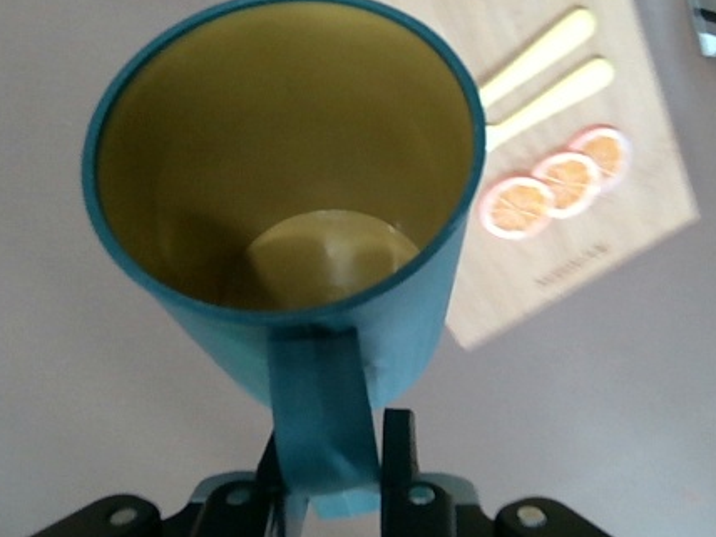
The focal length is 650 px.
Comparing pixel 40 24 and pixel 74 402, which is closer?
pixel 40 24

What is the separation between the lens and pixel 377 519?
2.344ft

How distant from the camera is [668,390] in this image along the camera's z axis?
0.700m

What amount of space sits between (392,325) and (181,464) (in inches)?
21.59

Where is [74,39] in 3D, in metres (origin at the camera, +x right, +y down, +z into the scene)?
(-0.182, -0.147, 0.412)

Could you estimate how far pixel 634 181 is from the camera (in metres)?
0.530

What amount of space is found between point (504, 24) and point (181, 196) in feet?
1.129

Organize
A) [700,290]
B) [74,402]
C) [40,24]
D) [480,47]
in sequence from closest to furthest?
[40,24] < [480,47] < [74,402] < [700,290]

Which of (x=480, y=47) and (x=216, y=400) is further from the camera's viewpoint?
(x=216, y=400)

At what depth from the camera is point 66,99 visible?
1.414ft

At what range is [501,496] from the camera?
0.736 metres

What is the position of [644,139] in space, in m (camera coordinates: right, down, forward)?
(0.233, -0.104, 0.510)

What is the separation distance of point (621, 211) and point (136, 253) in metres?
0.493

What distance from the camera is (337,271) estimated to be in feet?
0.708

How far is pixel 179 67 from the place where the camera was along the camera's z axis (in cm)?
14.6

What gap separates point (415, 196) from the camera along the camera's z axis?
19.3cm

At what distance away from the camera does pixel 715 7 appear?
0.444 metres

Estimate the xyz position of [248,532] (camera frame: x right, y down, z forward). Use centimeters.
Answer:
(-1.8, 4.4, 11.2)

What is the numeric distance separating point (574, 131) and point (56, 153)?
38.0 cm

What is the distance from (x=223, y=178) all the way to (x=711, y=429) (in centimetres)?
75.6

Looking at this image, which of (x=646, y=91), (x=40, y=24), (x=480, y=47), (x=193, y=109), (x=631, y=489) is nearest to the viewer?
(x=193, y=109)

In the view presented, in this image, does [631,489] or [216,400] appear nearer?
[216,400]

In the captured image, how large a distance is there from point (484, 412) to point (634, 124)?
0.318m
